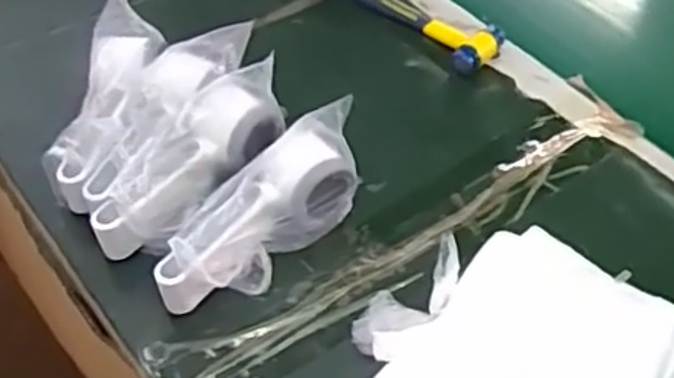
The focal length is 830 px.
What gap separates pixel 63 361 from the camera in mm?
1061

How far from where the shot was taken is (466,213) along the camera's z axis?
25.11 inches

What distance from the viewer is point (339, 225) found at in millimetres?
640

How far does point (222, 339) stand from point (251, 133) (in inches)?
6.49

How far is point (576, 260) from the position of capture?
0.557 m

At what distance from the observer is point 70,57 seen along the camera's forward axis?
772 millimetres

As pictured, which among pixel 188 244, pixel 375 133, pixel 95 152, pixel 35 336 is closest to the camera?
pixel 188 244

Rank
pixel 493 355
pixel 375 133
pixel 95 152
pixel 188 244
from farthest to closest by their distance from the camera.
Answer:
pixel 375 133 → pixel 95 152 → pixel 188 244 → pixel 493 355

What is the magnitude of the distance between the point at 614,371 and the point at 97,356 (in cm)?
63.5

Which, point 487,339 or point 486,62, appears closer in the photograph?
point 487,339

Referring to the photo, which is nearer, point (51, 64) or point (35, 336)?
point (51, 64)

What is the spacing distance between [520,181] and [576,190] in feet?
0.145

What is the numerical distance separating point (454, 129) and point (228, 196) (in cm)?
22.0

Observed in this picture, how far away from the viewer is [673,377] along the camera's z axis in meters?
0.497

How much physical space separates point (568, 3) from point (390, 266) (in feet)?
7.877

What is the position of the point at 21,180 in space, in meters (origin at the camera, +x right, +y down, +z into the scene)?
(-0.243, -0.007, 0.651)

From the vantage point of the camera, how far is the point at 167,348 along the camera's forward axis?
0.565 m

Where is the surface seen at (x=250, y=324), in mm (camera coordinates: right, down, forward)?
(-60, 94, 579)

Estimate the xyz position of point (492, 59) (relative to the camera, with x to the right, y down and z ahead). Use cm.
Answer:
(14.4, -12.0, 77.0)

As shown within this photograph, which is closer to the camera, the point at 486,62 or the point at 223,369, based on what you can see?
the point at 223,369

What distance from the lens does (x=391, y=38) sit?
0.778 metres

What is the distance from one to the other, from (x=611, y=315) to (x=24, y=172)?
448 millimetres

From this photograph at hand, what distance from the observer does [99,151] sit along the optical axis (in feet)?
2.050
